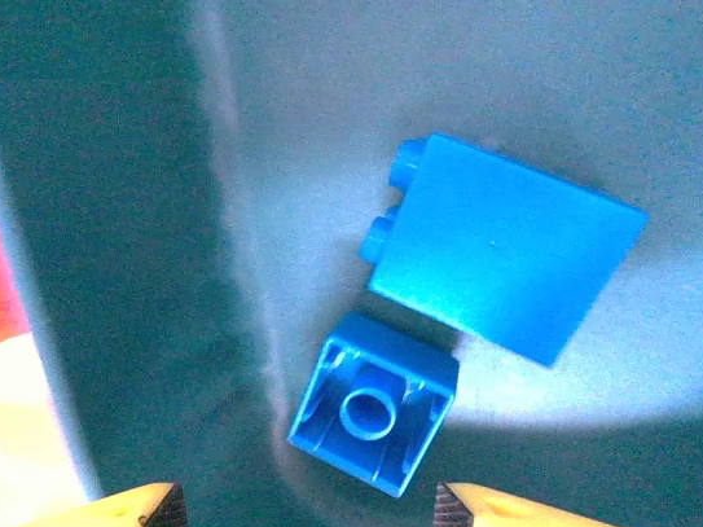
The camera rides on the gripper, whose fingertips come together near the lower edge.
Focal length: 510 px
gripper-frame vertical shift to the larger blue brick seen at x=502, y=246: up 4.4 centimeters
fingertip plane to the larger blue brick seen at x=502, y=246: 1.9 centimeters
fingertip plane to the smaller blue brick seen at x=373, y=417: 3.4 centimeters
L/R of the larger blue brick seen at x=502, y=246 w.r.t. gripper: right
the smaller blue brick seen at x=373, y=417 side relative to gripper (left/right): right
